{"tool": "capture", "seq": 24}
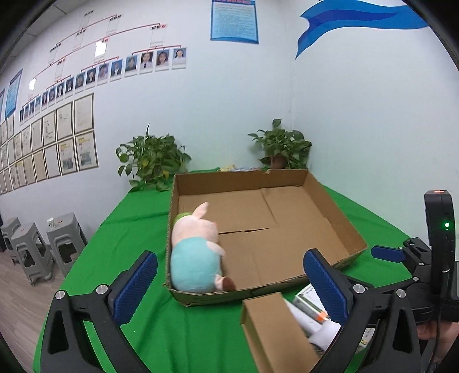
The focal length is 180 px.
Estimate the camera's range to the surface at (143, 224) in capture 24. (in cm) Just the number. 62.7
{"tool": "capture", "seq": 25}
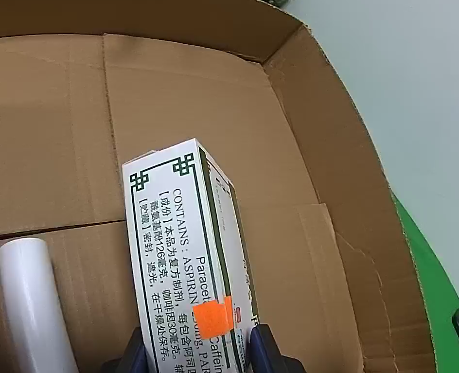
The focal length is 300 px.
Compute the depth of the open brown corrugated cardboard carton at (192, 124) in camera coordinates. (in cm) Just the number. 22.2
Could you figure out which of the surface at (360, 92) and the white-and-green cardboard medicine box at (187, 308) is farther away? surface at (360, 92)
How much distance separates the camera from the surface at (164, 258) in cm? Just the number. 10.2
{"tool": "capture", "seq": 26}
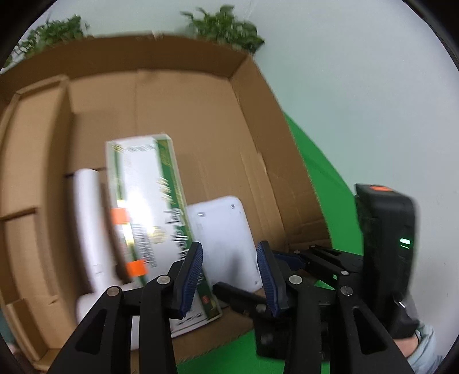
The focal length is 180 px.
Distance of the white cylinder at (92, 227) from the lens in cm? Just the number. 11.1
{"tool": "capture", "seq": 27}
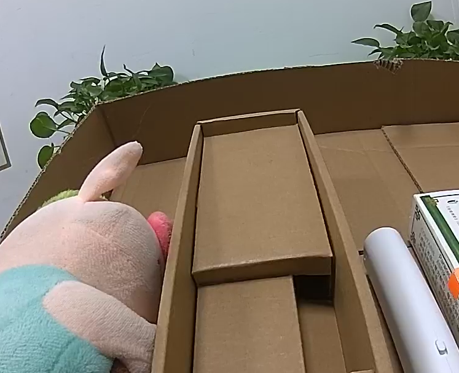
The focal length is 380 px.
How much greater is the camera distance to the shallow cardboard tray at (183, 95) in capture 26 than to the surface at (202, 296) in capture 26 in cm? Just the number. 9.9
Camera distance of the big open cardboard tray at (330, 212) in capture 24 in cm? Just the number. 50.7
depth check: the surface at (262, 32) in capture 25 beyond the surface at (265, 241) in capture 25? yes
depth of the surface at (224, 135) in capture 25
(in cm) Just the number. 23.6
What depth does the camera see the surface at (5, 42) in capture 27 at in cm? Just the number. 123.3
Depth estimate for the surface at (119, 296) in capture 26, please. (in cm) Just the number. 6.3
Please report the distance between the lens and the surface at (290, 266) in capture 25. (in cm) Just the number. 21.1
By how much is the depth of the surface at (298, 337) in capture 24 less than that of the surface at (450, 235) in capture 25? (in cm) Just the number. 36.0
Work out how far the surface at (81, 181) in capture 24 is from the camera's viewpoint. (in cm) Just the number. 130.1
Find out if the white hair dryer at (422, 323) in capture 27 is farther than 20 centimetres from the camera no
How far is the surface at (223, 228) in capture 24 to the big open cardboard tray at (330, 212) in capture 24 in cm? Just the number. 34.5
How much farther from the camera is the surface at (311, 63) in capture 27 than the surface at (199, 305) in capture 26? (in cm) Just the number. 105.5
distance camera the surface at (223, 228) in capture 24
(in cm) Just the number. 48.2
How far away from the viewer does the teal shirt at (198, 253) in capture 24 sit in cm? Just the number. 30.5
